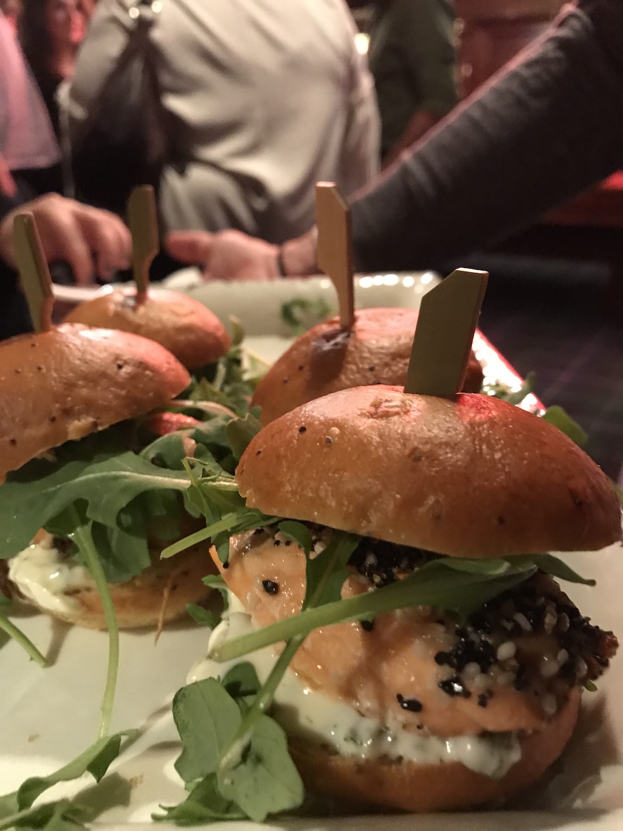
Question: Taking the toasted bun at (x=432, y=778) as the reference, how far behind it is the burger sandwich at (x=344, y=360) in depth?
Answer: The depth of the burger sandwich at (x=344, y=360) exceeds that of the toasted bun at (x=432, y=778) by 6.9 centimetres.

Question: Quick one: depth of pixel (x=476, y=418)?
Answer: The range from the camera to pixel (x=476, y=418) is 18.6 centimetres.

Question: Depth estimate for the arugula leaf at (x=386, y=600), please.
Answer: Looking through the camera, the arugula leaf at (x=386, y=600) is about 18.2 centimetres away.

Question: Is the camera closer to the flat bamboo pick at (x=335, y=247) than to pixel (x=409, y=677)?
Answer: No

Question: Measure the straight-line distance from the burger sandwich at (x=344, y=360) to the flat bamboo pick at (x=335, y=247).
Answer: A string stretched from the burger sandwich at (x=344, y=360) to the flat bamboo pick at (x=335, y=247) would measure 3.2 centimetres.

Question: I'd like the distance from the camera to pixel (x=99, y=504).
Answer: Pixel (x=99, y=504) appears at a camera distance of 23.1 centimetres.

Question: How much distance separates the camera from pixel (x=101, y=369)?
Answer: The depth of pixel (x=101, y=369) is 24.7 centimetres.

